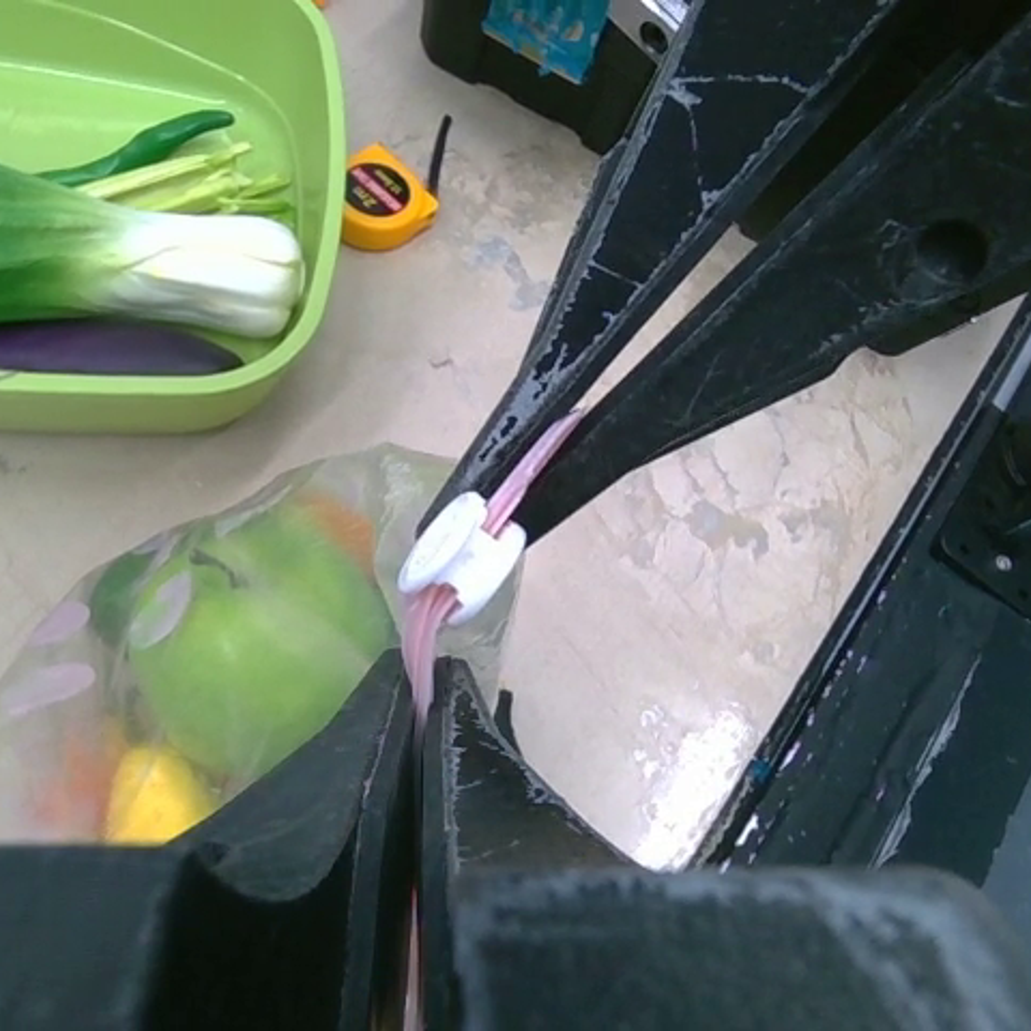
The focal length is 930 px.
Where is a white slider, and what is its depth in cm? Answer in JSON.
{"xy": [458, 557], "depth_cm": 12.0}
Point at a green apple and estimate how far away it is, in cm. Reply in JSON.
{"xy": [250, 696], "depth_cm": 27.1}
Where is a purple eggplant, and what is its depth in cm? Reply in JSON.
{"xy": [61, 344], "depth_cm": 41.8}
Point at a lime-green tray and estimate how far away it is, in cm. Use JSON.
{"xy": [35, 80], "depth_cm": 52.8}
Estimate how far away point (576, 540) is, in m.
0.487
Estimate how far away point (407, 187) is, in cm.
53.7
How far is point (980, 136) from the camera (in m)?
0.089
